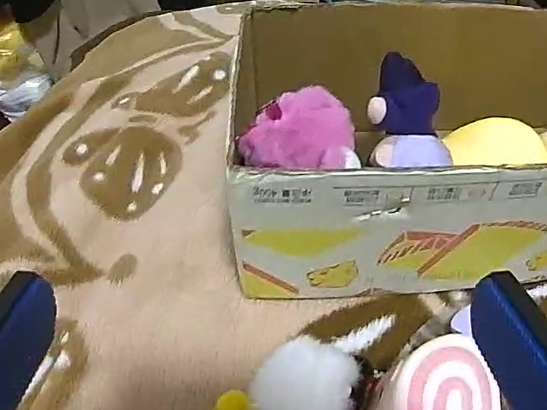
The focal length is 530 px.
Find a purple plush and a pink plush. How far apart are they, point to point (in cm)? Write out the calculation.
Purple plush: at (404, 116), depth: about 27.9 cm
Pink plush: at (298, 129), depth: about 23.8 cm
Offset in the image plane: about 6.0 cm
Depth offset = 27.9 - 23.8 = 4.1 cm
Straight-line distance = sqrt(offset in the image plane^2 + depth offset^2) = sqrt(6.0^2 + 4.1^2) = 7.3 cm
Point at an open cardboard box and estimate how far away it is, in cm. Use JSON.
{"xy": [444, 239], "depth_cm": 25.5}
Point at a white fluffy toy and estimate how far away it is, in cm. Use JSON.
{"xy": [306, 396], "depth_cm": 21.4}
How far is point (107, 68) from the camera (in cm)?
54.9
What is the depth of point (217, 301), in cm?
30.4
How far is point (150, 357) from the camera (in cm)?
27.9
